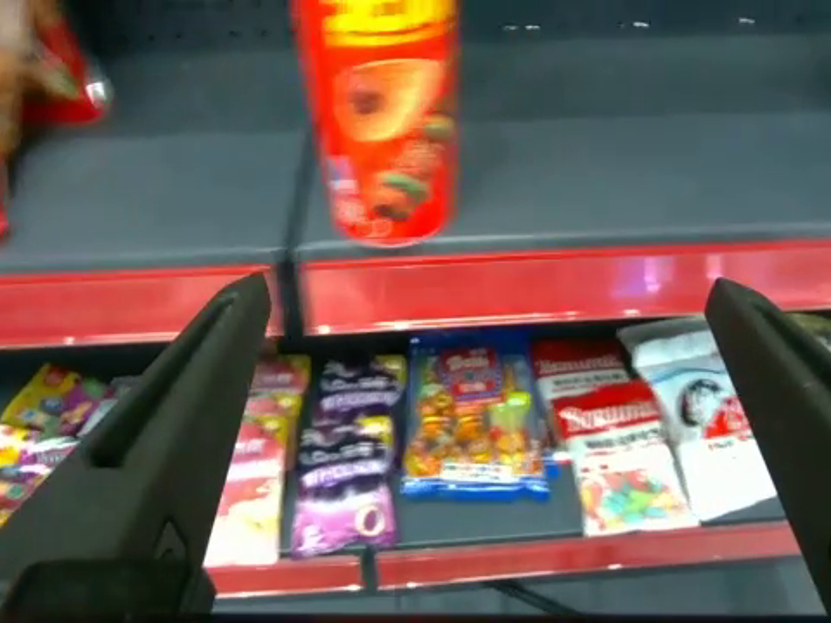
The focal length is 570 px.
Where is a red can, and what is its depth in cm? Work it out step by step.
Pixel: (381, 120)
Edges: (315, 123), (454, 123)
Apparent size = 454 - 315 = 139 px
Real size: about 6.4 cm
Depth = focal length * real size / apparent size = 570 * 6.4 / 139 = 26.2 cm
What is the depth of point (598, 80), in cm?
44.7
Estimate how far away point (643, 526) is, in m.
0.60
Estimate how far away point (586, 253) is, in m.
0.30
